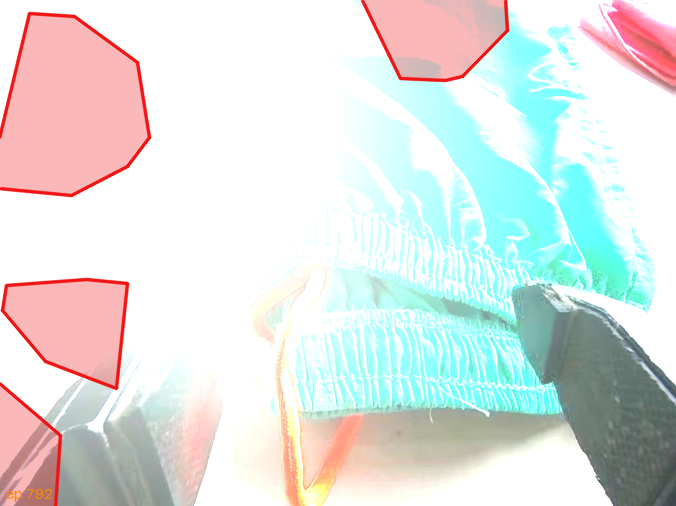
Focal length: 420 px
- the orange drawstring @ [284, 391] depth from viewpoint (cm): 10.5
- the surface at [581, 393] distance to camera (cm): 7.7
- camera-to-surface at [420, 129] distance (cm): 18.3
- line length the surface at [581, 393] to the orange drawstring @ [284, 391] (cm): 6.6
